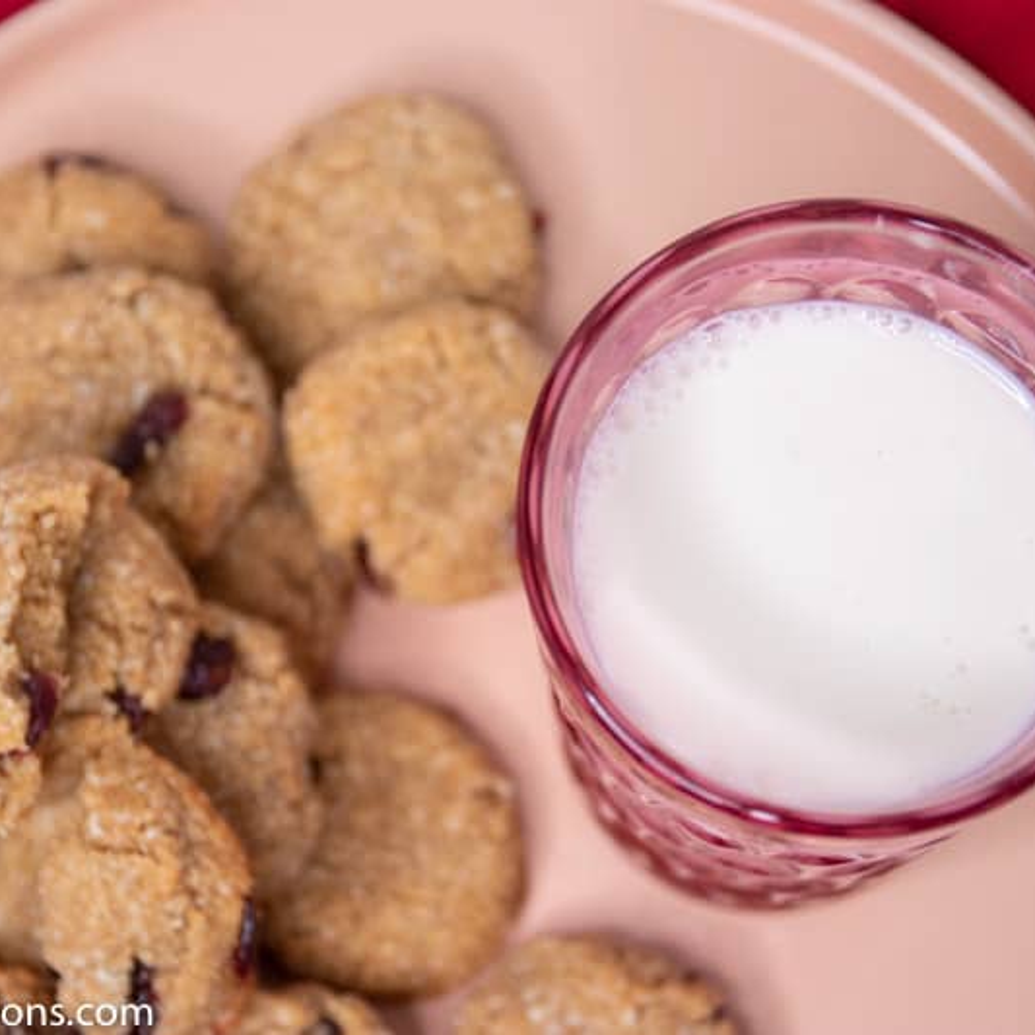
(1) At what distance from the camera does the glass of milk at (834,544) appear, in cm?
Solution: Looks like 35.1 cm.
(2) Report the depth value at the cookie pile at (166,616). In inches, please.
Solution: Around 14.7 in.
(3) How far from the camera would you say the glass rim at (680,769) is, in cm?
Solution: Roughly 33.5 cm from the viewpoint.
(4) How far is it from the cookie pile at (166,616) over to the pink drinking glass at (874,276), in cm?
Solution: 11.1 cm or so.
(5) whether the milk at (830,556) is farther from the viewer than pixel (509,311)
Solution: no
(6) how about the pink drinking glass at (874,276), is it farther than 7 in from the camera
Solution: yes
